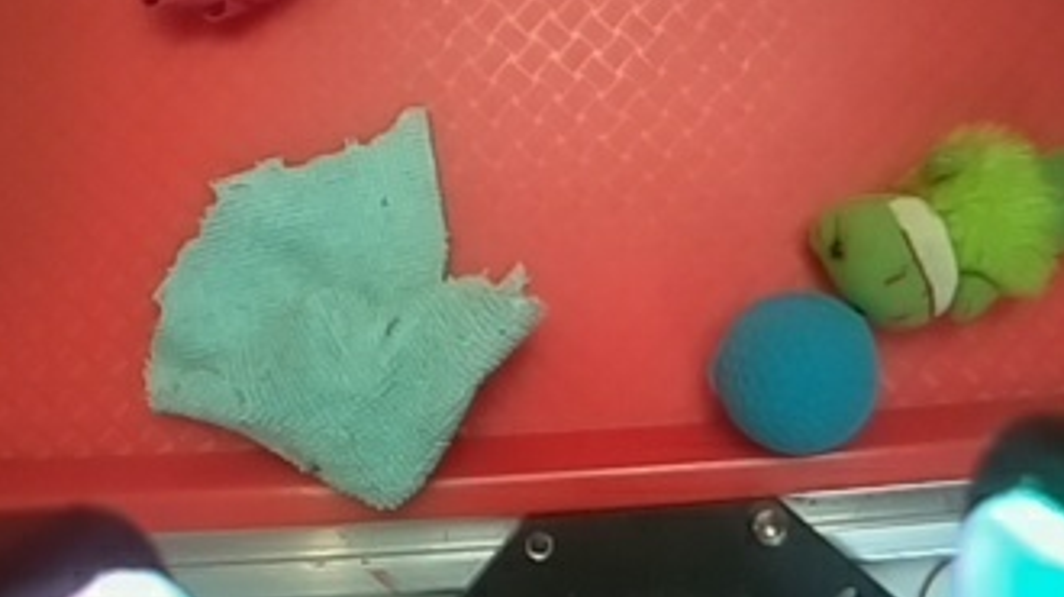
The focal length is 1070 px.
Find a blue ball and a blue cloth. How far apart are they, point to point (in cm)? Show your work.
Blue ball: at (801, 372), depth ≈ 26.5 cm
Blue cloth: at (327, 317), depth ≈ 26.4 cm
Difference in the image plane ≈ 11.9 cm
Depth difference = 26.5 − 26.4 = 0.1 cm
Distance = √(difference in the image plane² + depth difference²) = √(11.9² + 0.1²) = 11.9 cm
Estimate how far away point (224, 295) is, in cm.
27.9
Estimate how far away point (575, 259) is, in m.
0.29
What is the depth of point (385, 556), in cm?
27.9
